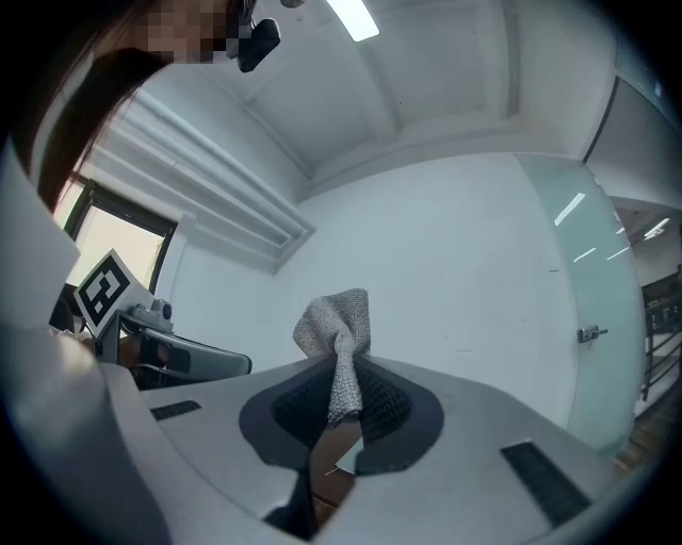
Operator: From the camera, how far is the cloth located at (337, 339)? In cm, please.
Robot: 11.1 centimetres
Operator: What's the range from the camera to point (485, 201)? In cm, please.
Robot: 92.6 centimetres
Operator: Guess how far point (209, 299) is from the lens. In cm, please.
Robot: 110.6 centimetres
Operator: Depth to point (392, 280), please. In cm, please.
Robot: 111.6 centimetres
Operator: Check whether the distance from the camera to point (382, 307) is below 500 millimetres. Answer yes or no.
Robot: no
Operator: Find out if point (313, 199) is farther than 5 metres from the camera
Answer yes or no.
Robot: no
